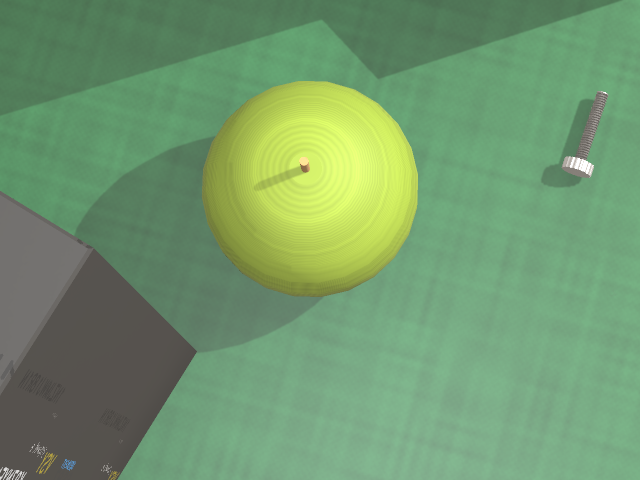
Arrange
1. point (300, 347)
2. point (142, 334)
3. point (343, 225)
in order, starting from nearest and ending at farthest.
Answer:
point (142, 334) < point (343, 225) < point (300, 347)

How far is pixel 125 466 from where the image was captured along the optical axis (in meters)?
0.58

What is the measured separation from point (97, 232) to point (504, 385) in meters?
0.14

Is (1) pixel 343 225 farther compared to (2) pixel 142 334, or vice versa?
(1) pixel 343 225

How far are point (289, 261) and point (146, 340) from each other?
6.1 cm

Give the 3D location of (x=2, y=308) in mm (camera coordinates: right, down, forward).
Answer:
(-65, 14, 380)

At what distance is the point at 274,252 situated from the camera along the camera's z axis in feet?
1.75

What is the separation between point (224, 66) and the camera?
597mm

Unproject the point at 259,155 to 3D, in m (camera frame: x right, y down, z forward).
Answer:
(-0.017, -0.024, 0.532)

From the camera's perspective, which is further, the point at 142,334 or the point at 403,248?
the point at 403,248

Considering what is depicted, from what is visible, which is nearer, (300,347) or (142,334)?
(142,334)

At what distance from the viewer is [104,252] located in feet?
1.93

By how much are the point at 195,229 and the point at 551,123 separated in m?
0.12

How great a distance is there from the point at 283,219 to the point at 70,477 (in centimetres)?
9.5

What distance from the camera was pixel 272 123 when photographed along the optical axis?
53.5cm

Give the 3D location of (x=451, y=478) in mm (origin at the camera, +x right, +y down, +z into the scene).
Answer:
(41, 74, 572)

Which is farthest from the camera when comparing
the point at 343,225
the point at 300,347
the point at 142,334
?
the point at 300,347

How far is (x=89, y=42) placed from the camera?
60.0 cm

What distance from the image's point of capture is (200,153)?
0.59 m

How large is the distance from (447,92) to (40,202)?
13.5 cm

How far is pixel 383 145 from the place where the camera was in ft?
1.76

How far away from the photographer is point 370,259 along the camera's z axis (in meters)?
0.54

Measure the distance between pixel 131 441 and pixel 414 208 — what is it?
0.364 feet
